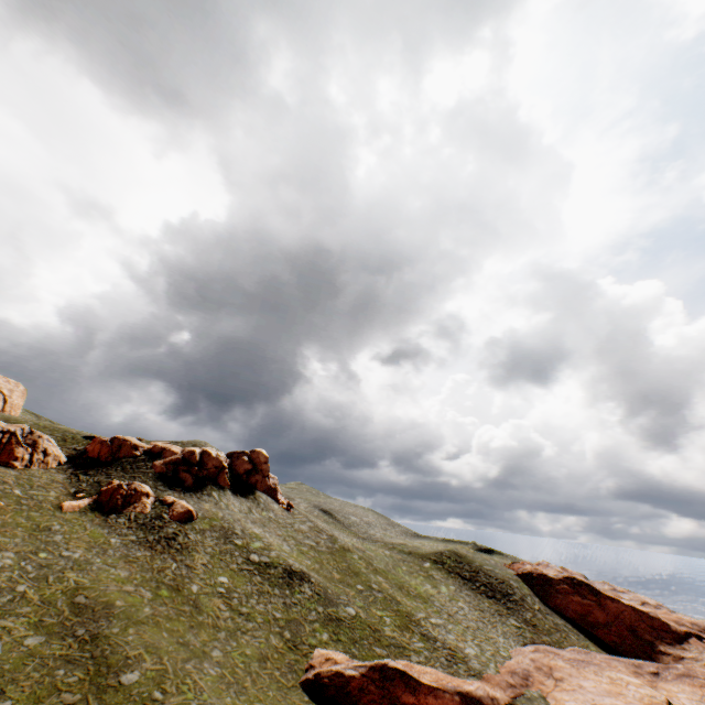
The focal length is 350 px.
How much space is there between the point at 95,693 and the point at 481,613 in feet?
154

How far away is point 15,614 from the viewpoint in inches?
990

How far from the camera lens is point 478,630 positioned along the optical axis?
45250 mm

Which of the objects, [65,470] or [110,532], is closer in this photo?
[110,532]

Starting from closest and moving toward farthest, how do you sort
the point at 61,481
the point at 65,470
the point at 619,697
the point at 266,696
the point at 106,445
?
the point at 266,696 < the point at 619,697 < the point at 61,481 < the point at 65,470 < the point at 106,445

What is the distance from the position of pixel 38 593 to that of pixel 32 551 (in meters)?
5.91

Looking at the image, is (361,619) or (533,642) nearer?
(361,619)

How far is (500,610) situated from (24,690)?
54756 millimetres

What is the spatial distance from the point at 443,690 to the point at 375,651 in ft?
25.3

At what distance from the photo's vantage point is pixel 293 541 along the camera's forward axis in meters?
52.1

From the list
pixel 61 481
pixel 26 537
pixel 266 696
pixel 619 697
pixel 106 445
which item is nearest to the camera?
pixel 266 696

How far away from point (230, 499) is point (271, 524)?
7399mm

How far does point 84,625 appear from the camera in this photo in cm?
2609

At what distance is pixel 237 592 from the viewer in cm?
3634

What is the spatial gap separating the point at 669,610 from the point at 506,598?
149ft

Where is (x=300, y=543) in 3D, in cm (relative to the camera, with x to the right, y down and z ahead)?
(-775, 2831, 5222)

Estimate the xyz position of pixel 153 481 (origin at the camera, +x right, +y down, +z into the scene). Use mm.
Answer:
(-28274, 18405, 50125)

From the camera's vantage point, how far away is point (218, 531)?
147 feet

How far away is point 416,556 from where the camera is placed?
65062mm

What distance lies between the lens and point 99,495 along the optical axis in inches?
1748

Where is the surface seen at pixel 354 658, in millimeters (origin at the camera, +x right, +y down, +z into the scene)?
(155, 28726, 33125)

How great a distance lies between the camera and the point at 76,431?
66.9 m

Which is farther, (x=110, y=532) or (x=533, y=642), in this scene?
(x=533, y=642)
